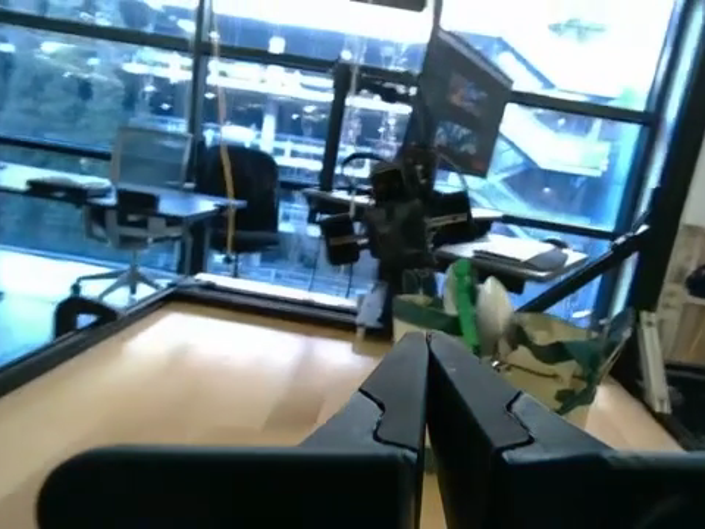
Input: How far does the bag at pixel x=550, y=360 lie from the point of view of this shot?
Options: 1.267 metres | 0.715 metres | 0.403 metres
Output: 0.403 metres
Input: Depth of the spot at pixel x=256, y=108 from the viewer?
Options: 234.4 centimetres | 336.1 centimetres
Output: 336.1 centimetres
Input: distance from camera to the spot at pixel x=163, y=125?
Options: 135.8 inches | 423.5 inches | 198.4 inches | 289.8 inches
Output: 135.8 inches
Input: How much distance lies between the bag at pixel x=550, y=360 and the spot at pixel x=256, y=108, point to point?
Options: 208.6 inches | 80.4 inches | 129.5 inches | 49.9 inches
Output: 129.5 inches
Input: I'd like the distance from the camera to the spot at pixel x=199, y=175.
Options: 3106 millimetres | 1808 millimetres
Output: 3106 millimetres
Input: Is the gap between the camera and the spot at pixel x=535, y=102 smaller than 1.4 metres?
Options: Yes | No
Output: No
